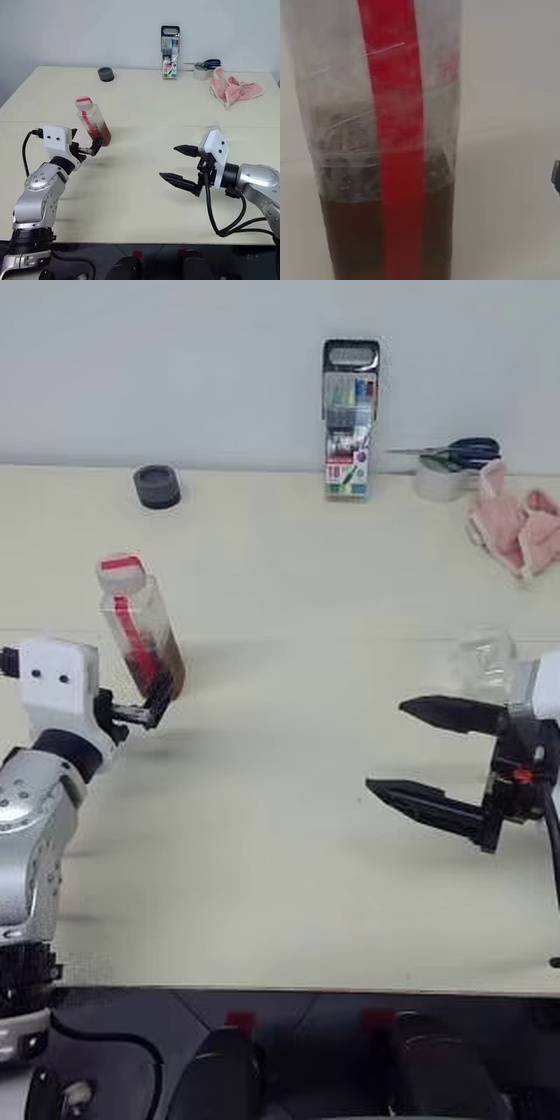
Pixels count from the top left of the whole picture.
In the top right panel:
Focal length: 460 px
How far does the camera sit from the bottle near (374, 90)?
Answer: It's 11 centimeters away.
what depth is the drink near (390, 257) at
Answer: Roughly 15 centimeters from the viewpoint.
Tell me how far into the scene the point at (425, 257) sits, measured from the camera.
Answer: 15 centimeters, roughly.
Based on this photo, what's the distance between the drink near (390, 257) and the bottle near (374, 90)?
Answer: The distance is about 6 centimeters.
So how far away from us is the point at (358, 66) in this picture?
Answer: The point at (358, 66) sits about 11 centimeters away.
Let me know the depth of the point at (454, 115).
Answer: 13 centimeters from the camera.
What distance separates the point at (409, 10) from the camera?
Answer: Somewhere near 10 centimeters.
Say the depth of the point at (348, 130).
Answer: 12 centimeters.
